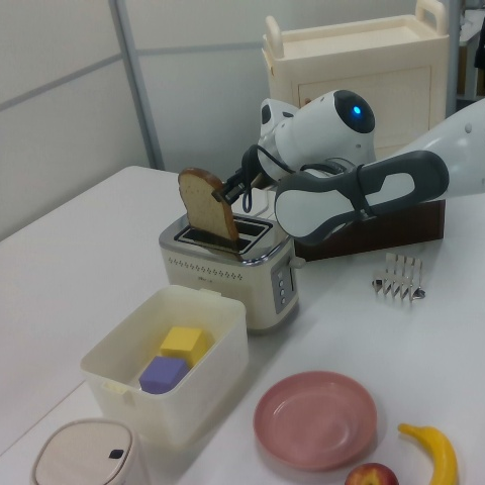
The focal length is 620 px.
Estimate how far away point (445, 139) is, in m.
0.698
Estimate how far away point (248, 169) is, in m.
0.971
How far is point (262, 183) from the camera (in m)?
0.975
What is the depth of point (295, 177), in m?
0.811
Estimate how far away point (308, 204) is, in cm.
79.2
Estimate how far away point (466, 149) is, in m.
0.686
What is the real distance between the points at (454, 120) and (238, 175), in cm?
41.7
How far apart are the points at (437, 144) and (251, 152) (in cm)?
36.0
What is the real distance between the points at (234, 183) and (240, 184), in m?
0.010
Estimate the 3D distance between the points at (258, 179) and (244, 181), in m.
0.031
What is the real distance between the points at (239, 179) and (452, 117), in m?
0.393
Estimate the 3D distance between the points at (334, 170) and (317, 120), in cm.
7.1
